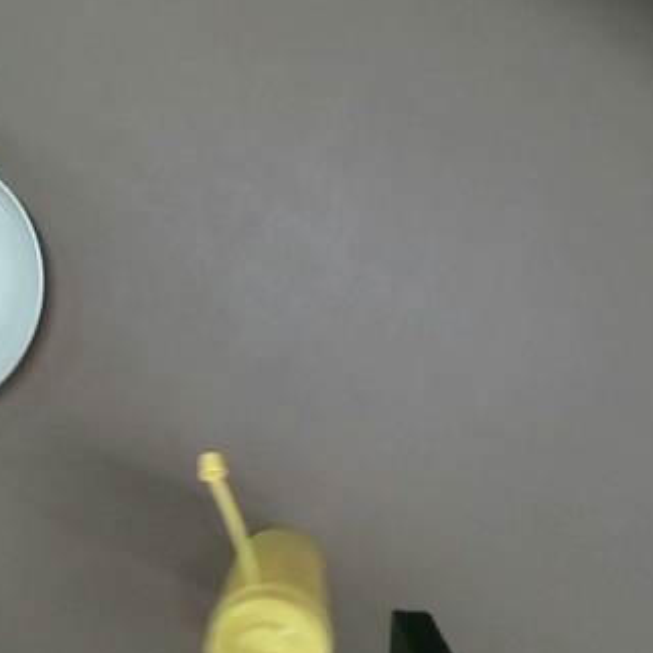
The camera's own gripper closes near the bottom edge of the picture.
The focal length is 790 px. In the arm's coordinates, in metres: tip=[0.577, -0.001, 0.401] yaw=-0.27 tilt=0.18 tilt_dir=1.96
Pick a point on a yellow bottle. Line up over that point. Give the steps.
Yellow bottle: pixel (264, 627)
Going straight down, the gripper lands at: (261, 441)
Gap right in the image ≈ 0.009 m
Gap up in the image ≈ -0.080 m
Image right, in the arm's axes = (cos(yaw), sin(yaw)) = (cos(-0.27), sin(-0.27)) = (0.964, -0.267)
Image up, in the arm's axes = (-sin(yaw), cos(yaw)) = (0.267, 0.964)
Move = gap right × image right + gap up × image up = 0.009 × (0.964, -0.267) + (-0.080) × (0.267, 0.964) = (-0.013, -0.080) m
Target = tip + move = (0.577, -0.001) + (-0.013, -0.080) = (0.564, -0.081) m
Length of the move = √((-0.013)² + (-0.080)²) = 0.081 m
Lined up before moving (within 0.02 m)? 0.081 ≥ 0.02, so no
